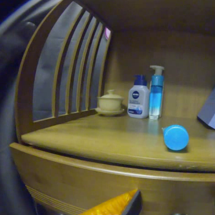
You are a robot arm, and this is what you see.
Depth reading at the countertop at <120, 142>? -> 0.213 m
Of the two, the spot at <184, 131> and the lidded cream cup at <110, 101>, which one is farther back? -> the lidded cream cup at <110, 101>
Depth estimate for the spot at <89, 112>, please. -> 0.476 m
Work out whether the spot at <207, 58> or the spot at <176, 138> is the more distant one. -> the spot at <207, 58>
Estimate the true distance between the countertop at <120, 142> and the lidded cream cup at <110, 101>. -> 0.248 m
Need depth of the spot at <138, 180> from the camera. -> 0.129 m
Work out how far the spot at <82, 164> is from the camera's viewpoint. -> 0.158 m
